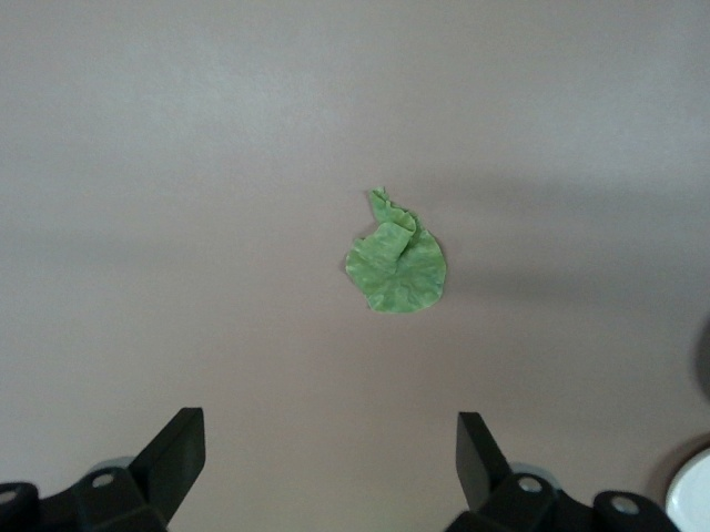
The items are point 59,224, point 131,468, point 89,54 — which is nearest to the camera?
point 131,468

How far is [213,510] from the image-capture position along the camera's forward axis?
0.606 meters

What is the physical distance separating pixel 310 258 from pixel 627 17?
40.4 cm

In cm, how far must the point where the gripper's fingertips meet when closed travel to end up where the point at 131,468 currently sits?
7.1

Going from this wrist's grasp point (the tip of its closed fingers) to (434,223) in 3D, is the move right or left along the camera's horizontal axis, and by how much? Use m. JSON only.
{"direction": "right", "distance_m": 0.095}

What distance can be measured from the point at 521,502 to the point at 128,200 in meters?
0.510

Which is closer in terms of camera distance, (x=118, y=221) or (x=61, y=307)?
(x=118, y=221)

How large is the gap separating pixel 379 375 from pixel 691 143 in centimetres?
42.5

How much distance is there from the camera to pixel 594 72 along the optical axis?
17.01 inches

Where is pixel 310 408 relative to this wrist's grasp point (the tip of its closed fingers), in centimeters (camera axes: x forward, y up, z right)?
(38.8, -11.5, -5.2)

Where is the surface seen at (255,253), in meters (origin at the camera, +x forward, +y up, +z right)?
(0.499, 0.020, -0.119)

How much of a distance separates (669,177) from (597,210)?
0.079 meters

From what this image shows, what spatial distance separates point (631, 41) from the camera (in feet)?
1.389

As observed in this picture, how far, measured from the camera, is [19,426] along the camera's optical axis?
1.902 feet

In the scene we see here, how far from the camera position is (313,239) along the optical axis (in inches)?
19.39

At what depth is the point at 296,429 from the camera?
0.562 m

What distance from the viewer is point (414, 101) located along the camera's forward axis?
447mm

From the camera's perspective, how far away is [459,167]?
1.523 feet

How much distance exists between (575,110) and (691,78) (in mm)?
115

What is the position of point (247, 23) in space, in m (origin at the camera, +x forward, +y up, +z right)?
(0.433, 0.251, -0.112)

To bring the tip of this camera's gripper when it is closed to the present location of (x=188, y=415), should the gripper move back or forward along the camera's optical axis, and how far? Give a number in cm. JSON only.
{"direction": "back", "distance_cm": 2.2}

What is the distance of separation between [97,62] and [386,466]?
1.924 feet

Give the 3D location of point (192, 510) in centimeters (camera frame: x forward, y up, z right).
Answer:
(60.7, -34.2, -23.6)

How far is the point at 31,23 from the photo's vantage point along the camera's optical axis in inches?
17.36

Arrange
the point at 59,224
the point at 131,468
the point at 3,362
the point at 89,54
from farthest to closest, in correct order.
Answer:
1. the point at 3,362
2. the point at 59,224
3. the point at 89,54
4. the point at 131,468

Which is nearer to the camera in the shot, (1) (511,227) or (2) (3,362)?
(1) (511,227)

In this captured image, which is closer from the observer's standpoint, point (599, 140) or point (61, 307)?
point (599, 140)
